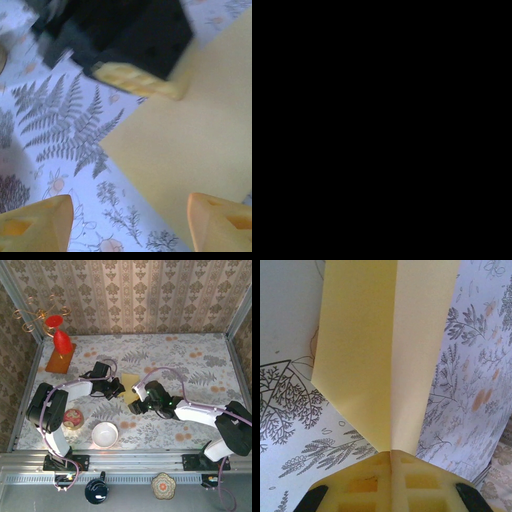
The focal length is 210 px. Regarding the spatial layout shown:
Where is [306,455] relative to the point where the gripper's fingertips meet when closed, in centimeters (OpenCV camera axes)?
(-4.8, 0.5, 2.2)

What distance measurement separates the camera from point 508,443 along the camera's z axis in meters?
0.630

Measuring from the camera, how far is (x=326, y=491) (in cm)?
6.0

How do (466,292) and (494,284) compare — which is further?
(494,284)

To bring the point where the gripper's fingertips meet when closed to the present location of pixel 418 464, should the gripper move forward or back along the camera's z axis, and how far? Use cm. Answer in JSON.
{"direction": "back", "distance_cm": 1.8}

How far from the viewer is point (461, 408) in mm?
268

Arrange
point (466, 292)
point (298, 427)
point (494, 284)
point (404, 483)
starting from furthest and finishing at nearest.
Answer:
point (494, 284)
point (466, 292)
point (298, 427)
point (404, 483)

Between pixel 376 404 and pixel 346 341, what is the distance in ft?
0.103

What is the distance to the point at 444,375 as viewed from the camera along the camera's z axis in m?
0.199

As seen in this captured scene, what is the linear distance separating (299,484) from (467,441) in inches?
11.98

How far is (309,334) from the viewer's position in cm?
9.2

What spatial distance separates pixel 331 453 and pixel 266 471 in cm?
3.8

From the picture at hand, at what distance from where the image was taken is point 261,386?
86 mm

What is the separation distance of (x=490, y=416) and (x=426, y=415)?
267 millimetres

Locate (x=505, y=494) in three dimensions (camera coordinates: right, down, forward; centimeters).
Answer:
(38.2, 34.6, 64.1)

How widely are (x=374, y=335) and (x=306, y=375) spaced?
0.128 feet

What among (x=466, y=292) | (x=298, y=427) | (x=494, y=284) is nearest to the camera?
(x=298, y=427)

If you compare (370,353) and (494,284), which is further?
(494,284)

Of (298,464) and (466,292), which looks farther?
(466,292)

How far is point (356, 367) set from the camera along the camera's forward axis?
0.091 meters

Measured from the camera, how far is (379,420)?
0.319 feet

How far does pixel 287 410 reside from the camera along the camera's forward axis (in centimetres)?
9.8

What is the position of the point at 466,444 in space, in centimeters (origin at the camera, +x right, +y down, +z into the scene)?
(14.3, 10.2, 35.8)

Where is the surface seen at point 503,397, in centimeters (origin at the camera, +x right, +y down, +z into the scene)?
(24.6, 2.5, 42.4)

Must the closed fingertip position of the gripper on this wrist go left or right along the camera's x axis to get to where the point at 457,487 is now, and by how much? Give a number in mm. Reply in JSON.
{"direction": "right", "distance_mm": 19}

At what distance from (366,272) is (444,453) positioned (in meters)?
0.266

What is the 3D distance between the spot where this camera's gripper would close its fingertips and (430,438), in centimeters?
14.8
